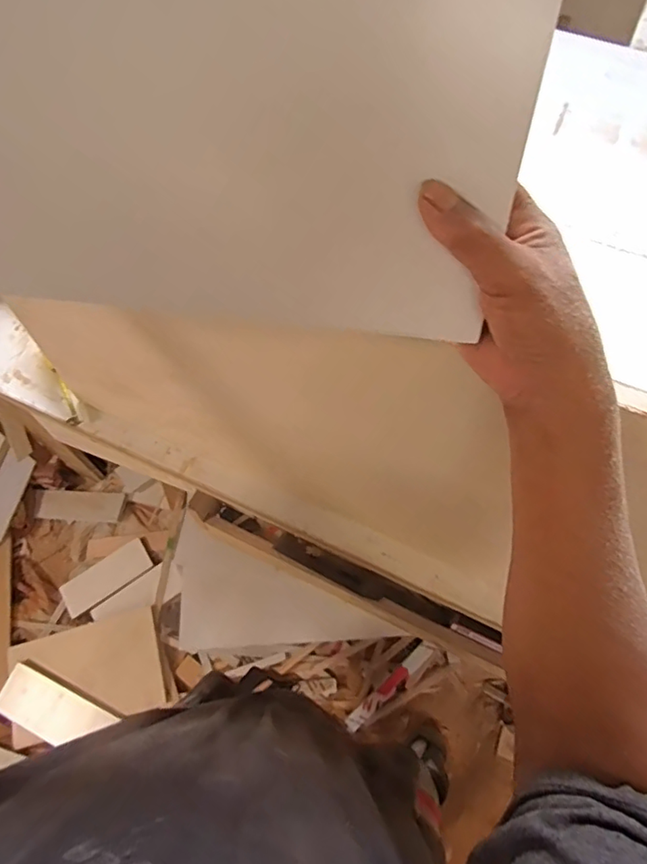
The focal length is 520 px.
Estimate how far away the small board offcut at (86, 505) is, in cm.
143.0
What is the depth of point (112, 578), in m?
1.334
